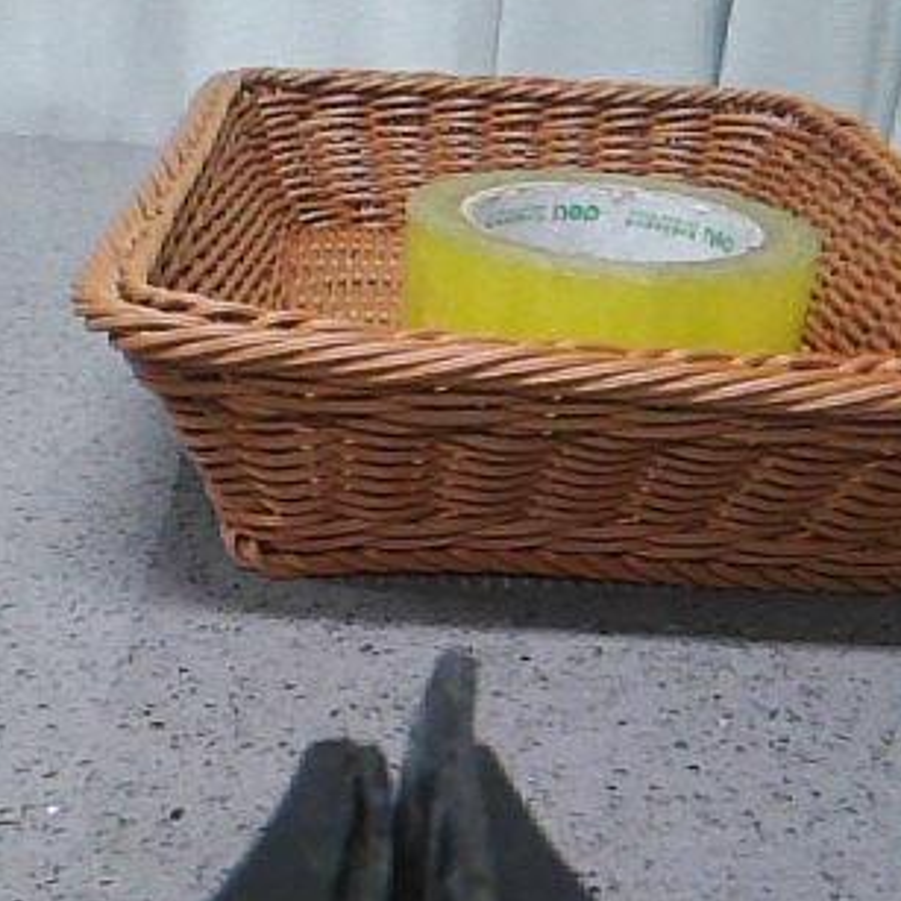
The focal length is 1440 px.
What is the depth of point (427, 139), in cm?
57.4
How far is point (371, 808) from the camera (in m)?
0.111
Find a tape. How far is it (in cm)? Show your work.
Pixel: (523, 253)
Opposite edges: (405, 243), (815, 271)
Apparent size = √((815 - 405)² + (271 - 243)²) = 411 px
Physical size ≈ 10.4 cm
Distance = focal length · physical size / apparent size = 1440 · 10.4 / 411 = 36.4 cm
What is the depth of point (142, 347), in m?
0.274
